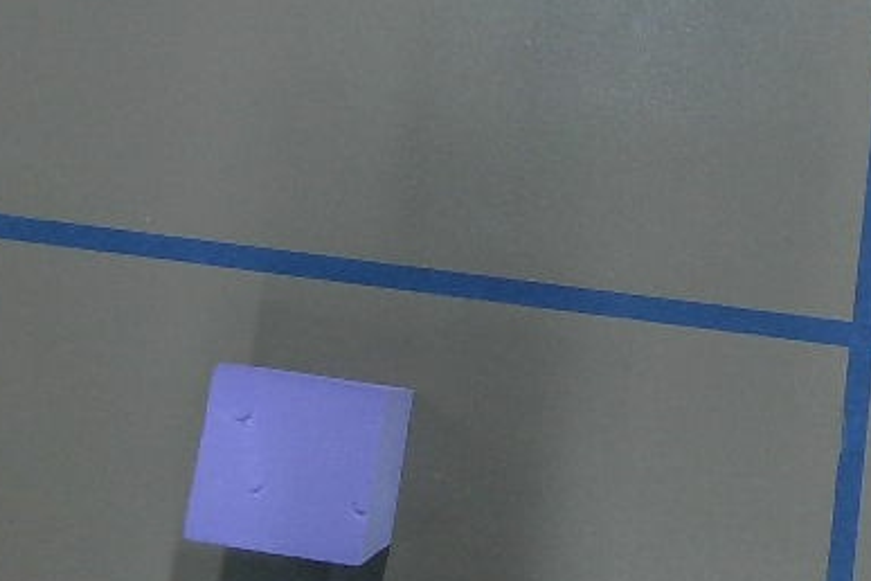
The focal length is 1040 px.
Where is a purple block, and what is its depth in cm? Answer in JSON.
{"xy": [300, 458], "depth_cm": 35.2}
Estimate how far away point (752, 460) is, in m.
0.404
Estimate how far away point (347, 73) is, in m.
0.431
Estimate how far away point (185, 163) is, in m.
0.428
